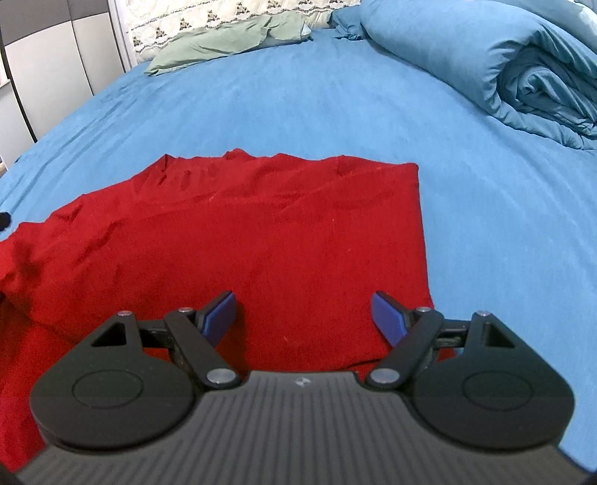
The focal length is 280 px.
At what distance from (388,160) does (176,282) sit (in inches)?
8.26

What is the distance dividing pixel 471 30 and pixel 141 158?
510mm

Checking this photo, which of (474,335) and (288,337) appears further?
(288,337)

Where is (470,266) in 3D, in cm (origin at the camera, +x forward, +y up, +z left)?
(15.6, -2.0, -10.9)

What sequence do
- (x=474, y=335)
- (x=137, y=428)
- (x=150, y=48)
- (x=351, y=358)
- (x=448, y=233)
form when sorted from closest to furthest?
(x=137, y=428) → (x=474, y=335) → (x=351, y=358) → (x=448, y=233) → (x=150, y=48)

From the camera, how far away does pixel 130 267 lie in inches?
6.41

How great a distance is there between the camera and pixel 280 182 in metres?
0.201

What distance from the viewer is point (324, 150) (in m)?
0.275

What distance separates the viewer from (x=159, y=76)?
0.785 m

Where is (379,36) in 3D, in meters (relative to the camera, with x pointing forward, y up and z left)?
(0.569, 0.516, -0.201)

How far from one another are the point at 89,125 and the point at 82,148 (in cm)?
22.0

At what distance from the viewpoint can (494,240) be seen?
16.7 cm

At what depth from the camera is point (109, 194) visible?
251mm

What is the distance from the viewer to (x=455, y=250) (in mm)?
166

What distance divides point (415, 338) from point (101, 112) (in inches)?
36.77

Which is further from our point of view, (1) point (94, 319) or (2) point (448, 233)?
(2) point (448, 233)

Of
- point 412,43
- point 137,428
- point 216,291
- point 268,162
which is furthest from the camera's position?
point 412,43

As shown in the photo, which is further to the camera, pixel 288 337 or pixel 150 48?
pixel 150 48

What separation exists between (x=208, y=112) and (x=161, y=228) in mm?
321

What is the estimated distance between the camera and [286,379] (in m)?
0.057

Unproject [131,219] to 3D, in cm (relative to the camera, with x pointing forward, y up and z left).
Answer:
(19.3, 1.2, 13.7)

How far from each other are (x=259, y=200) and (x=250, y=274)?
0.059 m

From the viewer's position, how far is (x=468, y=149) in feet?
0.822
